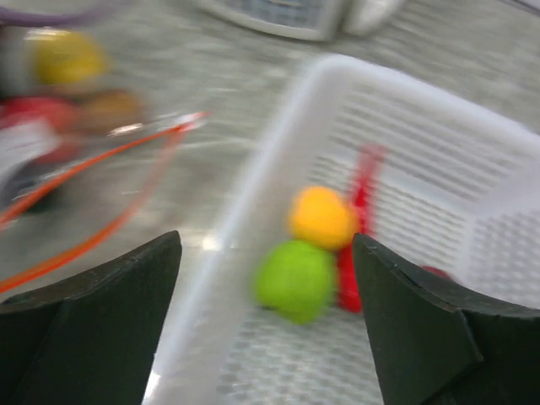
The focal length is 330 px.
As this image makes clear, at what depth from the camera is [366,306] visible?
0.407 feet

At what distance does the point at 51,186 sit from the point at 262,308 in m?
0.240

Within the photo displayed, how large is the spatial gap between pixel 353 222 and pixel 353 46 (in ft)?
0.883

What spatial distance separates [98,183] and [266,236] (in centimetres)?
18.5

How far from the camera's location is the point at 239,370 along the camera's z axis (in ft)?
0.965

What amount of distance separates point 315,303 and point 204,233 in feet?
0.441

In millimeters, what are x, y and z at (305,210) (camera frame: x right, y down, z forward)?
(24, 8, 287)

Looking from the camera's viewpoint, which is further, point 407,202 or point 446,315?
point 407,202

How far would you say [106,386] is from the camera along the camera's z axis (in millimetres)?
87

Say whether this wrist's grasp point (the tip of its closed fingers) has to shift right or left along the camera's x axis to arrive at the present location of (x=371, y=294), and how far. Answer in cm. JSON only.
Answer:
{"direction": "right", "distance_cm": 3.9}

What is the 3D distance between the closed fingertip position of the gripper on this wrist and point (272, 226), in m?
0.183

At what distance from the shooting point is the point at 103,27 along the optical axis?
0.412m

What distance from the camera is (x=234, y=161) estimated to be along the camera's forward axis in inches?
14.44

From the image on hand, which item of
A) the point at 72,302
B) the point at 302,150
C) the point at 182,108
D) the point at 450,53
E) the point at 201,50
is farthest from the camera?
the point at 450,53

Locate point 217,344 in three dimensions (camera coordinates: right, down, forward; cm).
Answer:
(-5.4, 13.0, 29.8)

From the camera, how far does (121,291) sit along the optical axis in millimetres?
94

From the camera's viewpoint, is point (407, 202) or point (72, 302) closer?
point (72, 302)

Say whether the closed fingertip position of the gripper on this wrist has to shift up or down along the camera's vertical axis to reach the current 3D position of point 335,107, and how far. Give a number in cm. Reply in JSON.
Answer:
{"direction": "up", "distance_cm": 10.9}

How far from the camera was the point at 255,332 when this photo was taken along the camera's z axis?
1.007 ft

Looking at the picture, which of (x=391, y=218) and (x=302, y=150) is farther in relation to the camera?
(x=391, y=218)

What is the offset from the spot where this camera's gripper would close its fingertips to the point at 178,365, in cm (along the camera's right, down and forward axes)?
(-6.0, 9.1, 6.9)

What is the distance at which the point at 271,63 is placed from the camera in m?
0.417

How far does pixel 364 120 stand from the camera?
0.330 m

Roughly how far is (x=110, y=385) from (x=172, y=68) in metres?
0.385

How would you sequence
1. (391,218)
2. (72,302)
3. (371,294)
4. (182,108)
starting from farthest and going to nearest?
(182,108)
(391,218)
(371,294)
(72,302)

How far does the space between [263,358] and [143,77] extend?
338 millimetres

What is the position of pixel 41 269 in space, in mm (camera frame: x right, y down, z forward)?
(-221, 65, 309)
